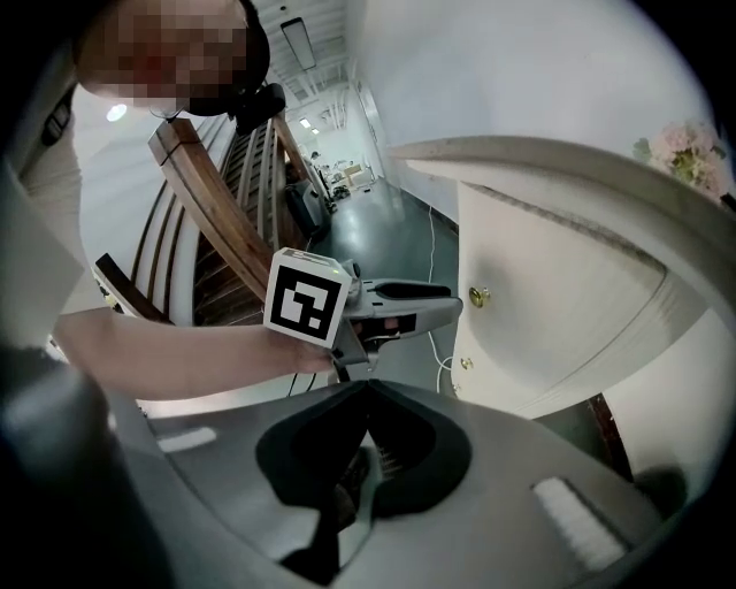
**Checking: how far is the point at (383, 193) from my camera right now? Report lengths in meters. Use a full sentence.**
The camera sees the point at (383, 193) at a depth of 2.69 meters.

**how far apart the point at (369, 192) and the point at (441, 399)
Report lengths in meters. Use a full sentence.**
Measured point to point, the point at (369, 192) and the point at (441, 399) are 3.62 meters apart.

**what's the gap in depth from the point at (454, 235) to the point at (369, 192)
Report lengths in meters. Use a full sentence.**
The point at (369, 192) is farther from the camera than the point at (454, 235) by 1.78 meters.

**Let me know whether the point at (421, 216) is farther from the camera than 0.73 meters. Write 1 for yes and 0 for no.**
1

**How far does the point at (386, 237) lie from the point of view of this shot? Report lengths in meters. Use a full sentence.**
The point at (386, 237) appears at a camera distance of 1.64 meters.

